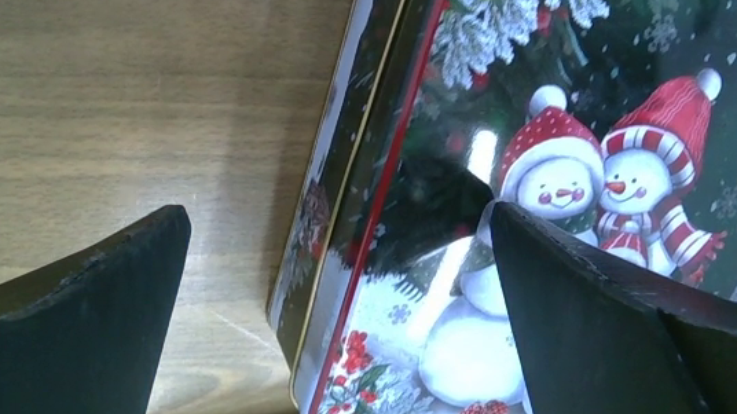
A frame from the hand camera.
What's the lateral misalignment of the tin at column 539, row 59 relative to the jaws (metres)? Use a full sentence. The left/right gap between the gripper fingers and the tin at column 539, row 59 measures 0.053 m to the right.
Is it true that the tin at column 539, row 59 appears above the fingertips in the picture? Yes.
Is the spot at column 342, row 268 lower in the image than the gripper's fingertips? Yes.
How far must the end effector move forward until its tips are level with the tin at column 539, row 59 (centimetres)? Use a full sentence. The forward distance from the fingertips along the tool axis to the tin at column 539, row 59 is 2.6 cm.
